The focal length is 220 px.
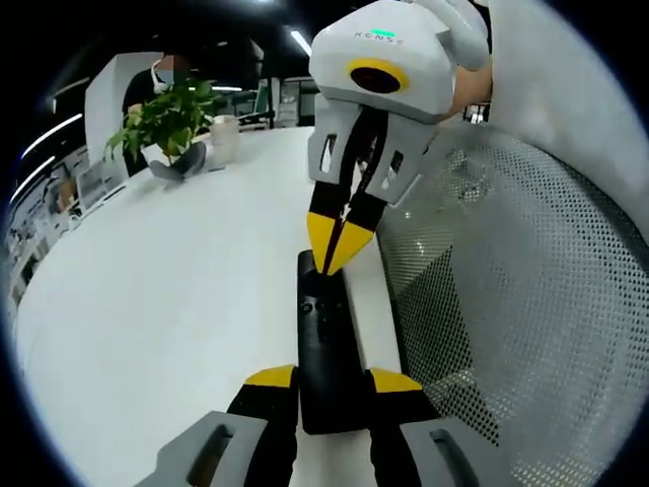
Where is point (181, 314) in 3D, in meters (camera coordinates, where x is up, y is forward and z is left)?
(-0.045, 0.149, 0.136)

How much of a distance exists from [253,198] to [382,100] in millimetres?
281

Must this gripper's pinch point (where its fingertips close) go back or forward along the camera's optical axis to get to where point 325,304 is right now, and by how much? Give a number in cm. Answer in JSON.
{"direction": "forward", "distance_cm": 2.4}

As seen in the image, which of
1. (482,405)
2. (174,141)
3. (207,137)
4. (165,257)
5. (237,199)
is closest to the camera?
(482,405)

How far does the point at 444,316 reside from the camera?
15.8cm

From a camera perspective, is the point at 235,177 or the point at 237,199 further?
the point at 235,177

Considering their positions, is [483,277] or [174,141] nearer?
[483,277]

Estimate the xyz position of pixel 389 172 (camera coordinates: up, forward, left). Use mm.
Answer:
(57, 124, -34)

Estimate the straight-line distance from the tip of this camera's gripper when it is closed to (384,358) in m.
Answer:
0.040

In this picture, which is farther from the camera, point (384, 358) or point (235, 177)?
point (235, 177)

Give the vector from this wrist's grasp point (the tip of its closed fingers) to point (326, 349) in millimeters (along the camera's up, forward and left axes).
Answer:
(-3, 2, 4)

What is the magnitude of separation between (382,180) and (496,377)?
0.507 feet

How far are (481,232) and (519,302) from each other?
68 mm

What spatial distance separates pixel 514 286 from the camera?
11.0cm

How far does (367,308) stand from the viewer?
168 mm

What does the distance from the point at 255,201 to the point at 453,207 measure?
0.278 m

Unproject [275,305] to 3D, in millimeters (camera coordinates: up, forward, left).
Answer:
(-34, 166, 49)

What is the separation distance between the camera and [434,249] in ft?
0.621

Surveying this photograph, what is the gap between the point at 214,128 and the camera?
0.404m

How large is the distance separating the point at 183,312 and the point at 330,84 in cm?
20.2

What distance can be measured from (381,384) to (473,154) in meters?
0.216

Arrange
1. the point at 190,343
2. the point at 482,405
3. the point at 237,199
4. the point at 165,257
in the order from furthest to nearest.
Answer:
the point at 237,199 > the point at 165,257 > the point at 190,343 > the point at 482,405

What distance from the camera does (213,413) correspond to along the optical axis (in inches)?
2.12

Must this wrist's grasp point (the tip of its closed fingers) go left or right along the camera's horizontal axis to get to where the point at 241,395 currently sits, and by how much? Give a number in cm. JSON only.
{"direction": "left", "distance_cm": 3.8}

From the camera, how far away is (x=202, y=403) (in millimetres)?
98

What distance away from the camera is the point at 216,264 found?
19.9cm

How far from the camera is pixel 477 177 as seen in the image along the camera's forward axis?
158mm
